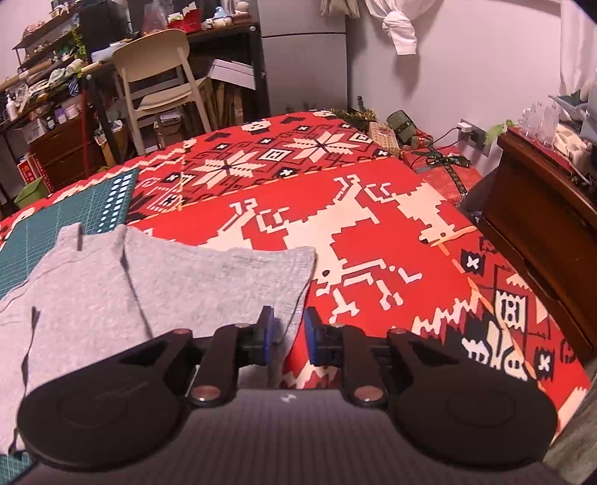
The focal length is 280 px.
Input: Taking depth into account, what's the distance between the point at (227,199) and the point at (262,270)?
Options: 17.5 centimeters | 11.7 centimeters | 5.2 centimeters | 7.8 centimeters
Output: 11.7 centimeters
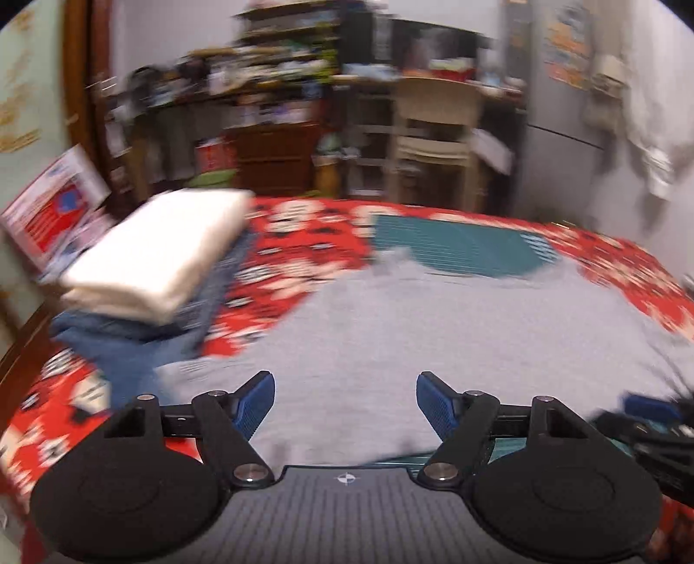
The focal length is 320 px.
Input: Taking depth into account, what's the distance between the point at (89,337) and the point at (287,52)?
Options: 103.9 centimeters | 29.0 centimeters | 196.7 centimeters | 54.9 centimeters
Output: 196.7 centimeters
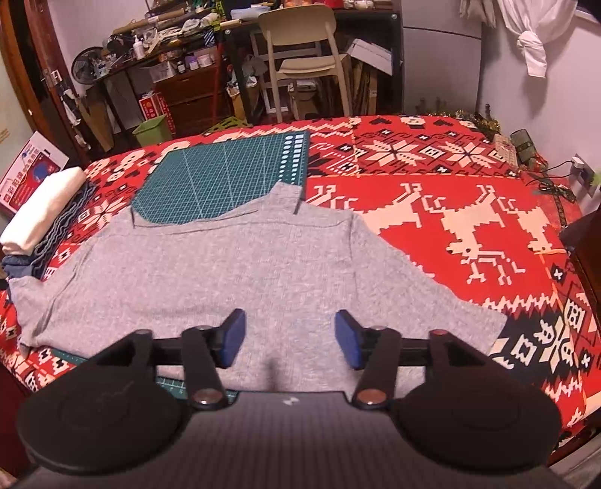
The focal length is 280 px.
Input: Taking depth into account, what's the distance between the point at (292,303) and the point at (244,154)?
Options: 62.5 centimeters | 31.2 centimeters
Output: 31.2 centimeters
